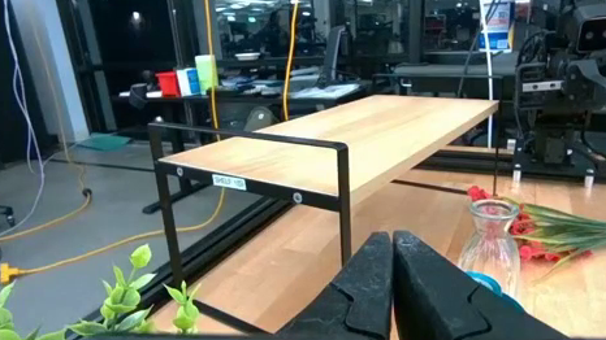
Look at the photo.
Operator: Give me the depth of the spot at pixel x=584, y=0. Measure in inches.
Robot: 20.0 inches, roughly.
Operator: Along the camera's viewing axis, how much farther is the spot at pixel x=108, y=203 than the spot at pixel x=535, y=323? Measure in inches.
Robot: 127.2 inches behind.
Operator: 90 inches — is the spot at pixel x=34, y=116 closer than that to the camera? (Y/N)
Robot: N
Operator: I need to know which is nearer the camera, the spot at pixel x=190, y=4 or the spot at pixel x=441, y=266.
Robot: I'd say the spot at pixel x=441, y=266.
Operator: From the camera, how far is the spot at pixel x=329, y=247? Measure in inches.
Robot: The camera is 20.4 inches from the spot at pixel x=329, y=247.
